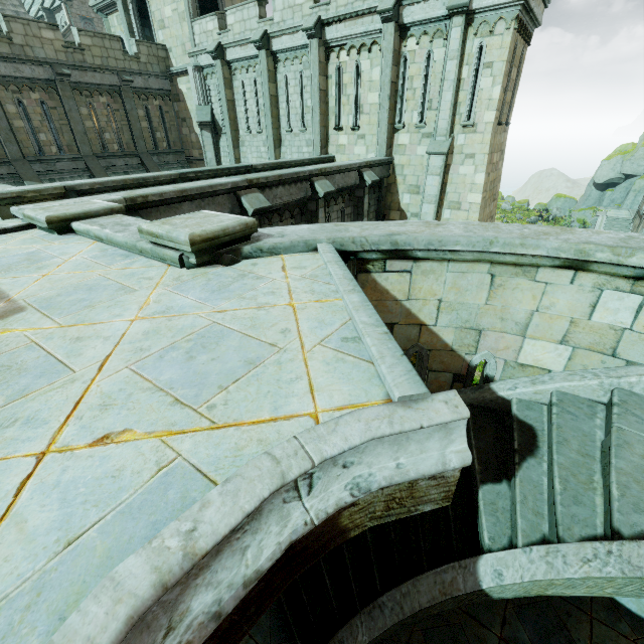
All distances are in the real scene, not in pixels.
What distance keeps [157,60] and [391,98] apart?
15.8m

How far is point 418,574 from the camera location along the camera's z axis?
3.49 m

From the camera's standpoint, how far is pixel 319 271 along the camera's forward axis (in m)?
3.29

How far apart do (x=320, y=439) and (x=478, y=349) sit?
388cm

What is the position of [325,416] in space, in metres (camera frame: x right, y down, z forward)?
(0.02, 0.47, 1.60)

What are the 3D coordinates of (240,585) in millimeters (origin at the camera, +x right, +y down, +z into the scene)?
(-279, 906, 1108)

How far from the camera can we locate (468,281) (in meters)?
4.15

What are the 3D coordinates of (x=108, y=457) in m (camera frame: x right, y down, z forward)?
(-0.94, 0.60, 1.42)

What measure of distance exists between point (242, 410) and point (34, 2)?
8005 centimetres

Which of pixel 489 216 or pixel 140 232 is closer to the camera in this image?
pixel 140 232

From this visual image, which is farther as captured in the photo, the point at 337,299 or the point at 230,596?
the point at 337,299

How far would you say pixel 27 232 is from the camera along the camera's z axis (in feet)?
16.2

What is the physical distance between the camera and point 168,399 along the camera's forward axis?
5.65 ft

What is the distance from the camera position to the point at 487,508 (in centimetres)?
325

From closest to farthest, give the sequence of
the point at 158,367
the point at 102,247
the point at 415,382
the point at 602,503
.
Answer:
the point at 415,382, the point at 158,367, the point at 602,503, the point at 102,247

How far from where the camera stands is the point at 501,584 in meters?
2.59

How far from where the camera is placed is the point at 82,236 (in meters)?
4.66

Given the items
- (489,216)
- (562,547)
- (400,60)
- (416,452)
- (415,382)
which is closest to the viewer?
(416,452)

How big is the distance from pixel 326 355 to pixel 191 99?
24.8 m

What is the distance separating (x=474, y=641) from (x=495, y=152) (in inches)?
621

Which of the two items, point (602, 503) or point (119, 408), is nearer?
point (119, 408)

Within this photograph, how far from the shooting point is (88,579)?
1.03 meters

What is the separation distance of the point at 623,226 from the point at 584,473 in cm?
3916
